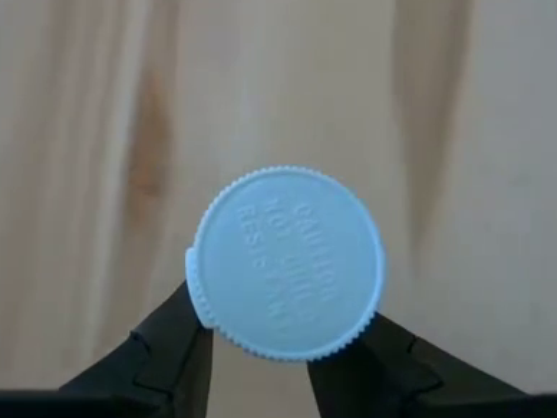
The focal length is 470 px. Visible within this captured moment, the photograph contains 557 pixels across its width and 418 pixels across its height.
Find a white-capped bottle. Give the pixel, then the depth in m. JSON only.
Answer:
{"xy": [287, 262], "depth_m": 0.067}

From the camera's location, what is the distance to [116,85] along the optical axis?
16.9 cm

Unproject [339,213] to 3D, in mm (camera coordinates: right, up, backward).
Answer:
(9, -1, -70)

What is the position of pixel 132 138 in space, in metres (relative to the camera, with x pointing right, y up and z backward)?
(-0.053, 0.026, -0.166)

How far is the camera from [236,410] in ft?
0.497

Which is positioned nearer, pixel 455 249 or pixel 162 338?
pixel 162 338

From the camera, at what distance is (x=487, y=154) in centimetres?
18.3

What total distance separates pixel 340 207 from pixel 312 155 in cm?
10.5

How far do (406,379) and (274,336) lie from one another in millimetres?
18

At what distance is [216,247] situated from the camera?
0.067m

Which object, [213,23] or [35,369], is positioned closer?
[35,369]

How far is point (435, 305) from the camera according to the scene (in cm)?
16.8

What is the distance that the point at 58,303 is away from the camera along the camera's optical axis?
0.493 ft

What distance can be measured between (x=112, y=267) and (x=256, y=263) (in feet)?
0.343

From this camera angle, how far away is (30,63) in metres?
0.167

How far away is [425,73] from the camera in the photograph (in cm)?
18.7

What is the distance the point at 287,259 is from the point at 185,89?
0.123 m

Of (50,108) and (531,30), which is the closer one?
(50,108)
